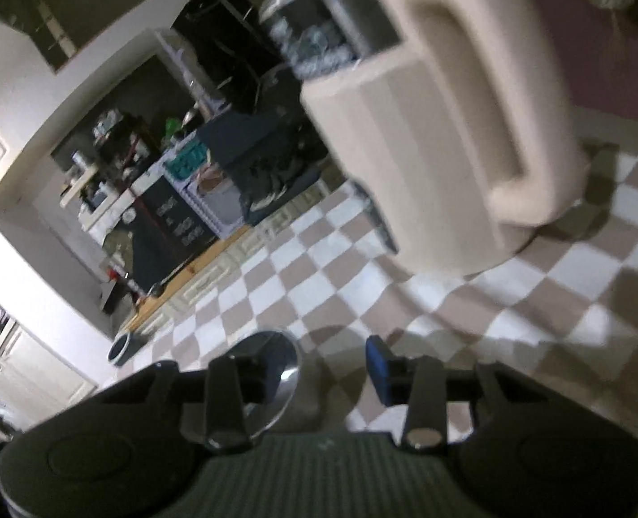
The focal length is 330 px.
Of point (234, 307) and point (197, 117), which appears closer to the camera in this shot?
point (234, 307)

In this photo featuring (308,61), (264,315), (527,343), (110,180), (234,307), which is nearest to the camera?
(527,343)

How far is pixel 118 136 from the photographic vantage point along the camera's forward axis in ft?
5.275

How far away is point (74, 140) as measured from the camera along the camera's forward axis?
1618 millimetres

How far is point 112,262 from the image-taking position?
2.073 metres

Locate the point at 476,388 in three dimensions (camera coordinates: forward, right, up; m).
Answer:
(0.076, 0.041, -0.034)

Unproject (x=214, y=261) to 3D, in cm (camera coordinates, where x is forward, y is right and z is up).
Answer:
(193.1, -62.7, -1.0)

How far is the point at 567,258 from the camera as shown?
177 millimetres

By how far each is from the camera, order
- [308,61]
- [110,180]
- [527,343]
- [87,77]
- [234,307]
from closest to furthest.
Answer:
1. [527,343]
2. [308,61]
3. [234,307]
4. [87,77]
5. [110,180]

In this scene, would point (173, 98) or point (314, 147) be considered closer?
point (314, 147)

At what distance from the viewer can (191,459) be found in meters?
0.048

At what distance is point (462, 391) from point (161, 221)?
1.972 metres

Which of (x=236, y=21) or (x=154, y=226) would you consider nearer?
(x=236, y=21)

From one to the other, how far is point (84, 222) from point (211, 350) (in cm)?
186.3

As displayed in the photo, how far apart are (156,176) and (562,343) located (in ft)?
6.282

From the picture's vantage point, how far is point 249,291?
36.2 cm

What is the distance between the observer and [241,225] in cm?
191.1

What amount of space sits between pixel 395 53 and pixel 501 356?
0.187 metres

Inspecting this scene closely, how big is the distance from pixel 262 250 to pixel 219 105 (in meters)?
1.504

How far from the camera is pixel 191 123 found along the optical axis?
1.614 meters

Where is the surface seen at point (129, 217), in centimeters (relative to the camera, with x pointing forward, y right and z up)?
(171.5, -110.4, 24.3)

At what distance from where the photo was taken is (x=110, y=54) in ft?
4.001

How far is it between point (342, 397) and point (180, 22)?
1.831 meters
